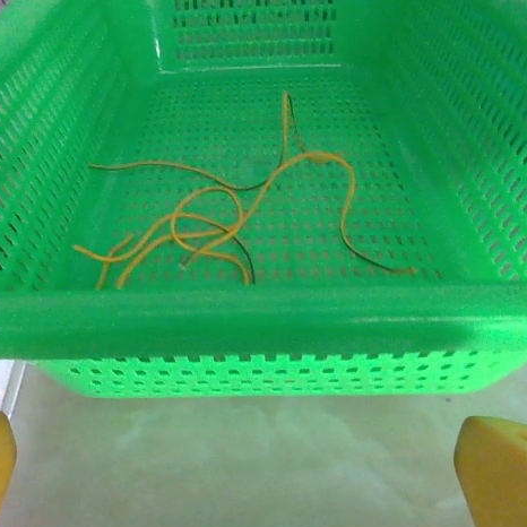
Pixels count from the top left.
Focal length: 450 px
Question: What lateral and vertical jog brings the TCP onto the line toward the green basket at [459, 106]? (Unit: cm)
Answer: 12.8 cm right, 4.8 cm up

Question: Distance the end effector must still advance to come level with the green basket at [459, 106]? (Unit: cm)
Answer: Roughly 19.9 cm

